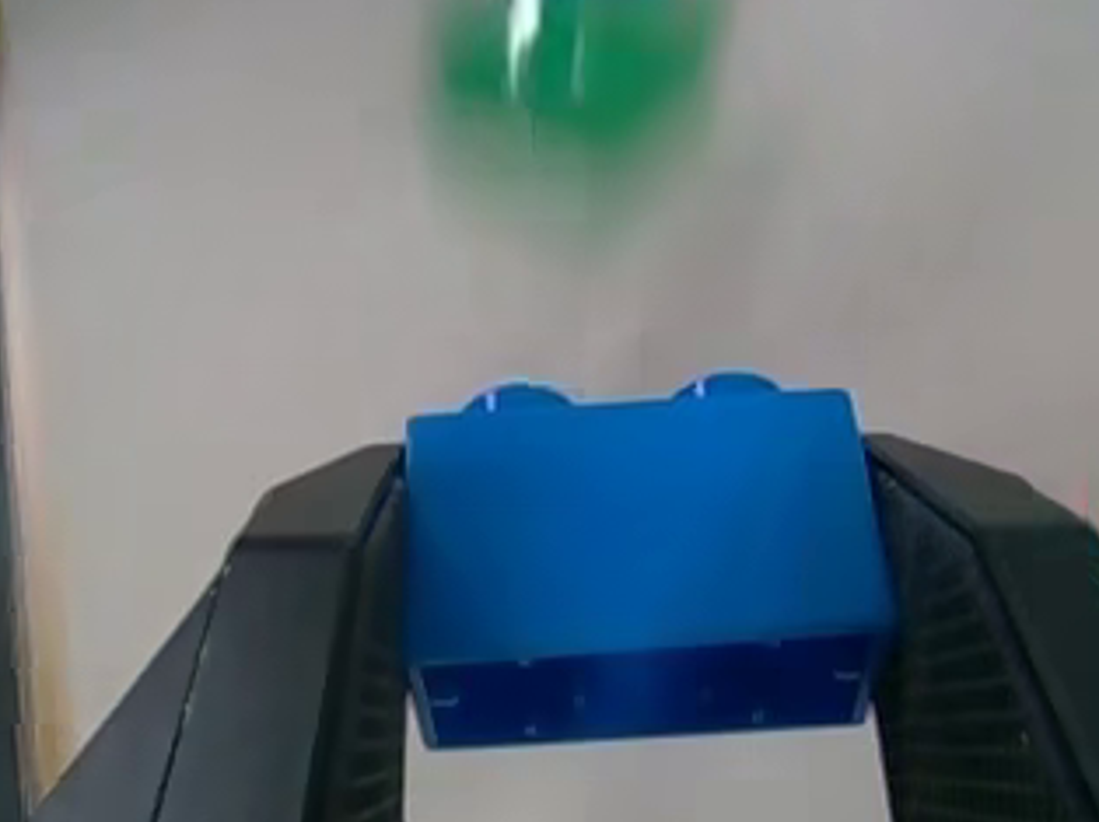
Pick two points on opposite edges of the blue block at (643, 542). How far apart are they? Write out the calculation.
Physical size ≈ 2.3 cm
Edge pixels: (636, 400), (653, 736)
Size in pixels = √((653 − 636)² + (736 − 400)²) = 336 px
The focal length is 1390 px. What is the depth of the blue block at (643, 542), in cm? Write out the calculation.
Depth = focal length × physical size / size in pixels = 1390 × 2.3 / 336 = 9.5 cm
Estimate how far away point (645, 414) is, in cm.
9.6
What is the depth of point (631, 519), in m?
0.092
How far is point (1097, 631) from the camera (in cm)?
7.0
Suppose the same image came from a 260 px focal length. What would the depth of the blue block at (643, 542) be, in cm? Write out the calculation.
Depth = focal length × physical size / size in pixels = 260 × 2.3 / 336 = 1.8 cm
